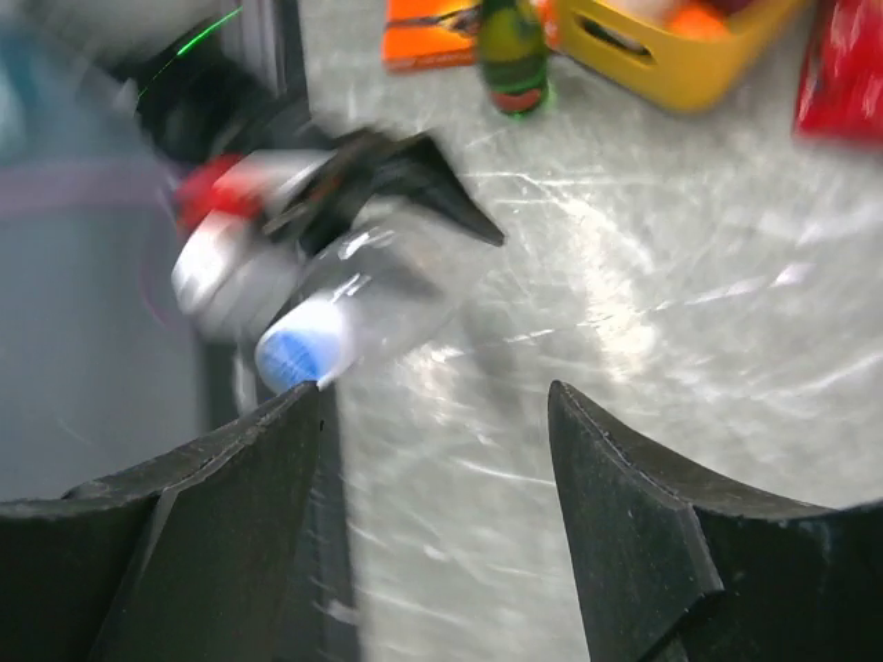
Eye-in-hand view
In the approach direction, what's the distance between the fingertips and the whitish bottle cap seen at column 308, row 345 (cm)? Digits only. 4.4
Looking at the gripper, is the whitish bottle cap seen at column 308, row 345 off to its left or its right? left
